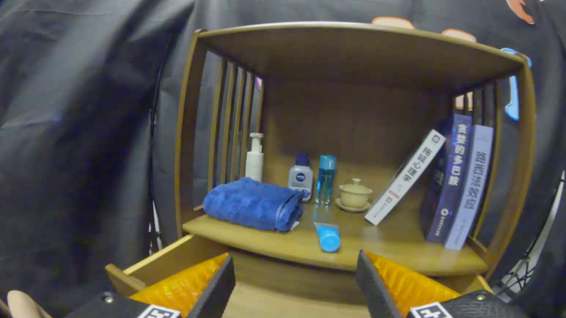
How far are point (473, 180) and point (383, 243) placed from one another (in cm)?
20.3

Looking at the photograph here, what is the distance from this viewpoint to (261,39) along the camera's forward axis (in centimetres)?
36.5

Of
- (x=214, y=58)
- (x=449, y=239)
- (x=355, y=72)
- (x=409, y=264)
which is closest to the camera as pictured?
(x=409, y=264)

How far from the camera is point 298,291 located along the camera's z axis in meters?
0.365

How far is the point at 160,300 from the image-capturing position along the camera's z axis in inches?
3.14

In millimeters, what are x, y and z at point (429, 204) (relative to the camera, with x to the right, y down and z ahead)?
(312, 111, 438)

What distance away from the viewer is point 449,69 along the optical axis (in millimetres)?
342

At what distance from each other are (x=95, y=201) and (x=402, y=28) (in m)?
0.859

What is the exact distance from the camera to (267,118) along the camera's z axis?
0.689 metres

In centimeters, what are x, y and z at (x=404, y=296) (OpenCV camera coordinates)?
(5.5, 7.2, 8.2)

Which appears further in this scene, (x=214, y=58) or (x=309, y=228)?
(x=214, y=58)

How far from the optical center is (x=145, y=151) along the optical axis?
704 mm

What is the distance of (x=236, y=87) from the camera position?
1.695 ft

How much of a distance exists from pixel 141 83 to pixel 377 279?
2.717 ft

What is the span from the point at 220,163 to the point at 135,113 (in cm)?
40.8

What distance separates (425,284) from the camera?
0.282ft

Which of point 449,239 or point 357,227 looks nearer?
point 449,239

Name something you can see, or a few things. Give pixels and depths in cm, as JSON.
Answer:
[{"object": "countertop", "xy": [396, 253], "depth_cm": 33.1}, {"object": "top board", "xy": [358, 43], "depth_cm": 33.5}, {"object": "blue tube", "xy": [328, 236], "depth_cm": 33.3}, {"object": "lidded cup", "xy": [355, 193], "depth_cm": 52.0}, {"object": "white pump bottle", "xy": [255, 157], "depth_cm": 60.1}, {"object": "folded blue towel", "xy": [254, 204], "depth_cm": 40.7}]
